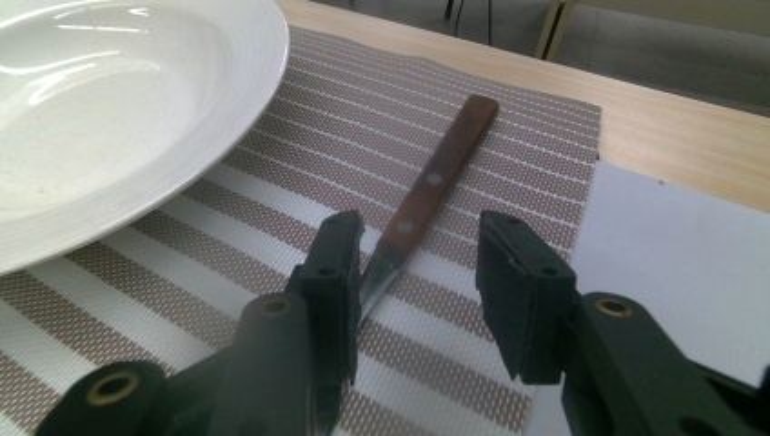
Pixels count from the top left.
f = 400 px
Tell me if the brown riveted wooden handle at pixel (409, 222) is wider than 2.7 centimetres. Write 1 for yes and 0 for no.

0

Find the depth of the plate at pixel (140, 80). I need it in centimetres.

Around 20.9 centimetres.

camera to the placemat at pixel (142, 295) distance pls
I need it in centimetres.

Around 14.2 centimetres.

